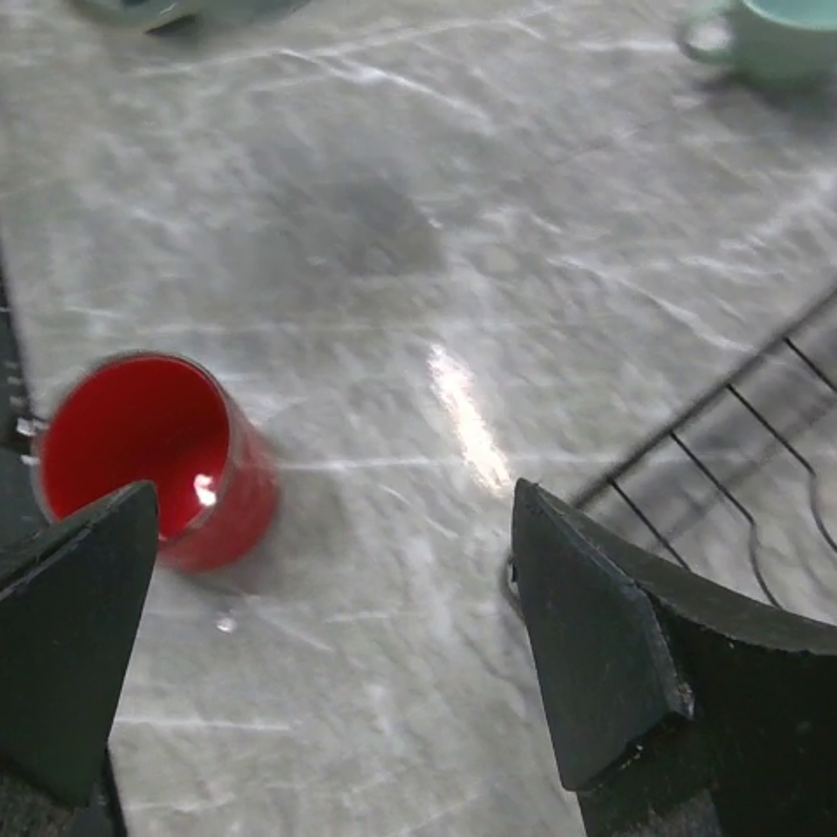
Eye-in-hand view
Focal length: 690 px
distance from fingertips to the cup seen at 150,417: 8.1 inches
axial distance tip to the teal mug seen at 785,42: 11.0 inches
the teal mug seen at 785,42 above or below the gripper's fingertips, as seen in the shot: above
